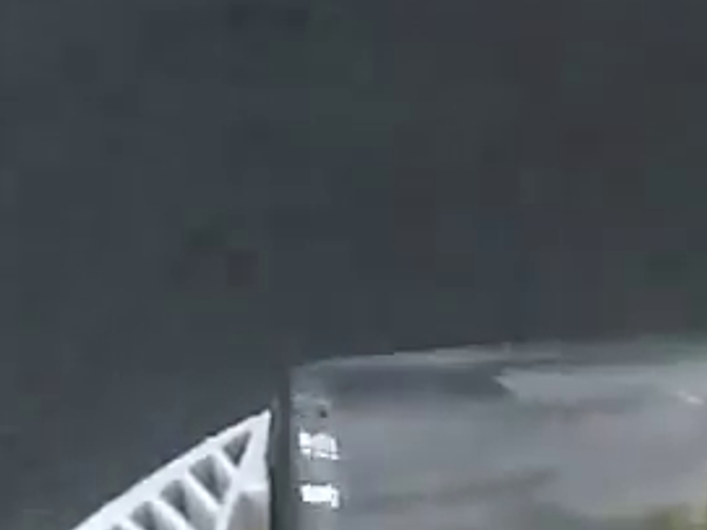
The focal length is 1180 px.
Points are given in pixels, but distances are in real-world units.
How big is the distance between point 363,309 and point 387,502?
0.230 ft

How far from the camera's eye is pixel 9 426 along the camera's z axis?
0.22 metres

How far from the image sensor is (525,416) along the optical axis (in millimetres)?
172

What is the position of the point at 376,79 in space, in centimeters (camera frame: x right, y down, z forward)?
(0.5, -3.9, 25.3)

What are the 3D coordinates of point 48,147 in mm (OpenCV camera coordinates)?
(-63, -24, 247)

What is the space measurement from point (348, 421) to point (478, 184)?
0.09 m

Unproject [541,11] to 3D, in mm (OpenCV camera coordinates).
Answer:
(41, -55, 258)

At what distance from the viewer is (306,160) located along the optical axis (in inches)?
9.67

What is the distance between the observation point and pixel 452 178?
0.799ft

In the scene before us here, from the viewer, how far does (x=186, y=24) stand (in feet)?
0.85

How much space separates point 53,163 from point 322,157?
0.06 m

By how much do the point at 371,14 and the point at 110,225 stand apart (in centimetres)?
7.3

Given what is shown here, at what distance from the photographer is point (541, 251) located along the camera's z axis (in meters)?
0.24

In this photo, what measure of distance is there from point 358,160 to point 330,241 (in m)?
0.02

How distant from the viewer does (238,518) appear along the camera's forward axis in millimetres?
114

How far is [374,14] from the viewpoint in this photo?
10.20 inches

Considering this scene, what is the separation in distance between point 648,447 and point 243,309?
9.5 cm

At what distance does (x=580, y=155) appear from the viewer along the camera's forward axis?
0.24 metres
